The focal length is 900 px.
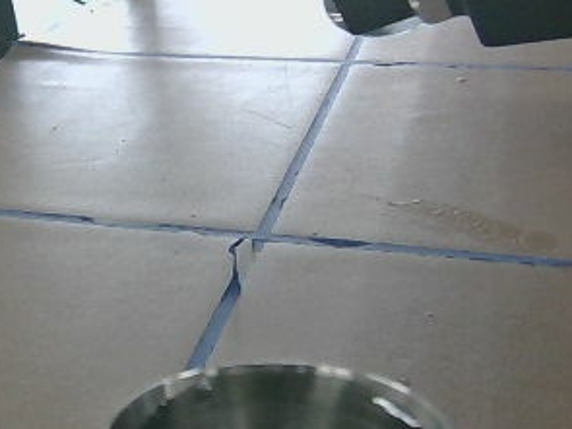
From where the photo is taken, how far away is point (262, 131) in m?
0.83

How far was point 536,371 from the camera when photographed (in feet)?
1.64

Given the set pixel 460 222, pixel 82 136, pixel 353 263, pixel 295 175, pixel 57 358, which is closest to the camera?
pixel 57 358

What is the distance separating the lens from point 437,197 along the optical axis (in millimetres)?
696

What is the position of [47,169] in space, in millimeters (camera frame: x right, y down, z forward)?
(-203, -38, 756)

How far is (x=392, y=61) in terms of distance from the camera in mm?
993

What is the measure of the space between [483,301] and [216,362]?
6.78 inches

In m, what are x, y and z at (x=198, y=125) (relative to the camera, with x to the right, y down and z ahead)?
(-0.081, -0.083, 0.840)

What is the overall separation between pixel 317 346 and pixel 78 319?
0.492 feet

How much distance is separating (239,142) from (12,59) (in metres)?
0.39

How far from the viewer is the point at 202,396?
191 millimetres

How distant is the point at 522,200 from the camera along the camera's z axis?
687 millimetres

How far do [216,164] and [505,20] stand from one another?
19.52 inches

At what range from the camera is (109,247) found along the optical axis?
0.63 metres

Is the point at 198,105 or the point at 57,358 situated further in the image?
the point at 198,105

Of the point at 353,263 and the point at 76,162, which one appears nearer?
the point at 353,263

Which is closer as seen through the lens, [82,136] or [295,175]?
[295,175]

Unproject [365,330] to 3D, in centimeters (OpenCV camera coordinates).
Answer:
(4.7, 6.9, 53.8)

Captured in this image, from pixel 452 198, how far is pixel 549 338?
0.609 feet

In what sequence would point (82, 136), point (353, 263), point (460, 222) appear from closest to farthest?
point (353, 263) < point (460, 222) < point (82, 136)

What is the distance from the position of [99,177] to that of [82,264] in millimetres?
147

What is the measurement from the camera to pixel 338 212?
2.218 feet

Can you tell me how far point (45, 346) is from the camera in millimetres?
525
